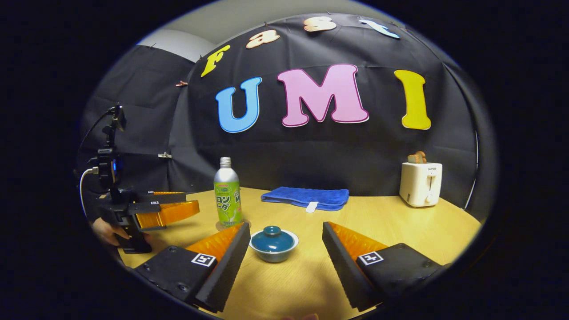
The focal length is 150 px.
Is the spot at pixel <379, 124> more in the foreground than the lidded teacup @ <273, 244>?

No

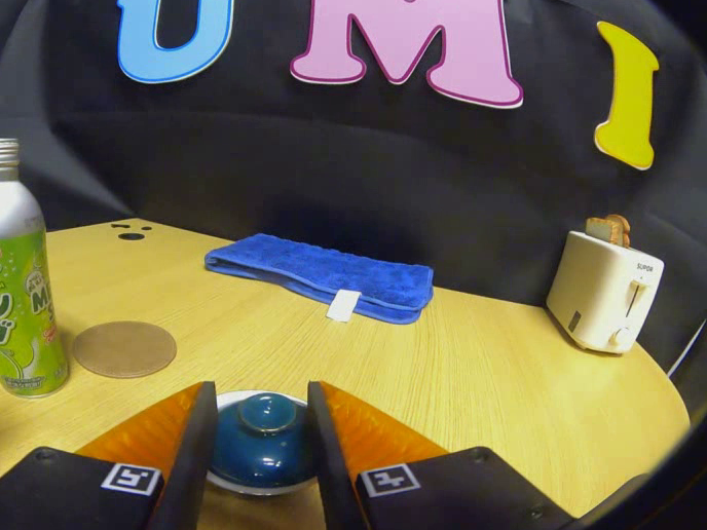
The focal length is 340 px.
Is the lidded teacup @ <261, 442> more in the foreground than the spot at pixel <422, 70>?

Yes

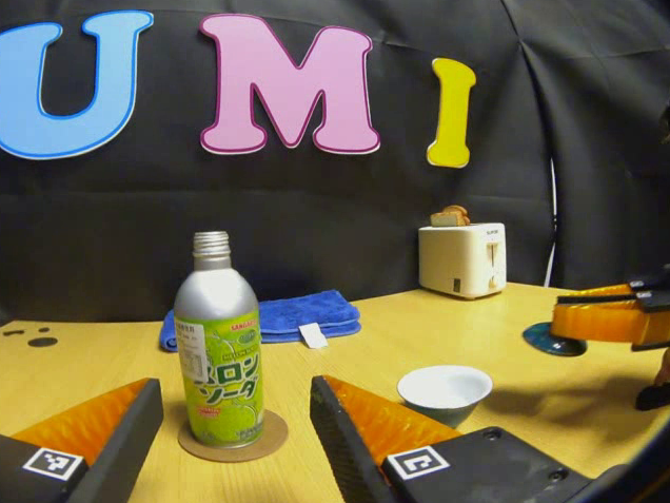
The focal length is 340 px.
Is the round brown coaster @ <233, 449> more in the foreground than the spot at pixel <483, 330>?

Yes

